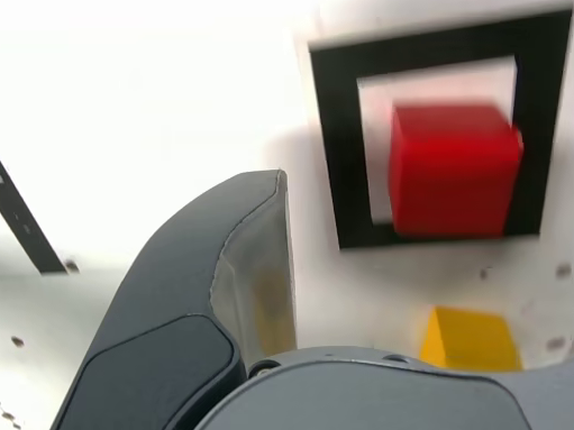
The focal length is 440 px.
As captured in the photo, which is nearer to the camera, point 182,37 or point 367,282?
point 182,37

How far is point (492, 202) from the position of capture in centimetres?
16.1

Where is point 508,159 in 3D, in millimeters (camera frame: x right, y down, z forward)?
(76, -19, 151)

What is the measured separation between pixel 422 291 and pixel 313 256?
0.064 m

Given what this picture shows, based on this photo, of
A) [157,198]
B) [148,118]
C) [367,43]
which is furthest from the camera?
[157,198]

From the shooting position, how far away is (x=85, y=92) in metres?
0.200

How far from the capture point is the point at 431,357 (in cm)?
24.2

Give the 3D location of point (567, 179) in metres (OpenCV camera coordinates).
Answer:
(0.125, -0.016, 0.196)

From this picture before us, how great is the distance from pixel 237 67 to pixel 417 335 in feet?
0.602

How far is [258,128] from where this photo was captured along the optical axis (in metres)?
0.200

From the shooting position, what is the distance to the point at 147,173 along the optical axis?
221 millimetres

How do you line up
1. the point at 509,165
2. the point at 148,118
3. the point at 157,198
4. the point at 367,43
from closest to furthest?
the point at 509,165
the point at 367,43
the point at 148,118
the point at 157,198

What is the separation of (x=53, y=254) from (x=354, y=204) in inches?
7.17

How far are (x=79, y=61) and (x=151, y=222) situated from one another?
0.088 metres

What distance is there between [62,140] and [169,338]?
0.593 feet

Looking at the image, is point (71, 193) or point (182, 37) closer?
point (182, 37)

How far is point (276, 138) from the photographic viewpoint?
0.202 m

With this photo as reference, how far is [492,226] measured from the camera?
0.168 metres

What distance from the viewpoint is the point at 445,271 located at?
0.233 meters

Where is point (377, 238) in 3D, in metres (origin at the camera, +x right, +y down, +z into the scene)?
(0.047, 0.012, 0.227)

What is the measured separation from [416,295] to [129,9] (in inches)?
7.85

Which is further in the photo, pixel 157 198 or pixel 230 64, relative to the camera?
pixel 157 198

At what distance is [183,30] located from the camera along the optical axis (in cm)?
18.0
